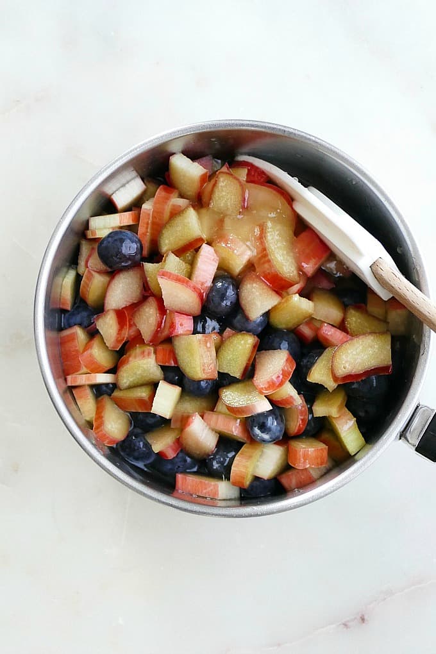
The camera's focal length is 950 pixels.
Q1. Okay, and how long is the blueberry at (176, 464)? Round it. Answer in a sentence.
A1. I'd put the blueberry at (176, 464) at 2 cm.

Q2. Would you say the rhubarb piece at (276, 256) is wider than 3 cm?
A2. No.

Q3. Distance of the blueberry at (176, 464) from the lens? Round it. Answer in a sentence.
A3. Its depth is about 38 cm.

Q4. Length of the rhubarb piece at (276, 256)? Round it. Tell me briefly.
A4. Best guess, 3 cm.

